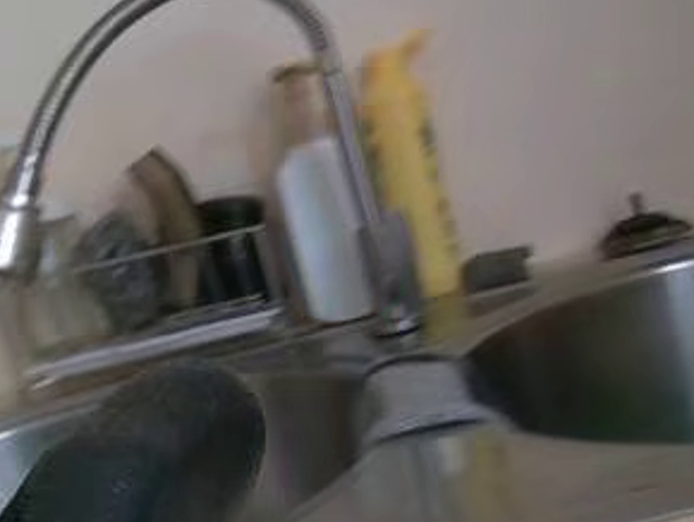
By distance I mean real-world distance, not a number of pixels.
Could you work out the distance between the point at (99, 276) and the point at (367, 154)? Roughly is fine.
8 inches
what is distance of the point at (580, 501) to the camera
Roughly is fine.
12 inches
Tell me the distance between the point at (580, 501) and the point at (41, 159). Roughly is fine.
14 inches
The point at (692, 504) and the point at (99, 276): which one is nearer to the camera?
the point at (692, 504)
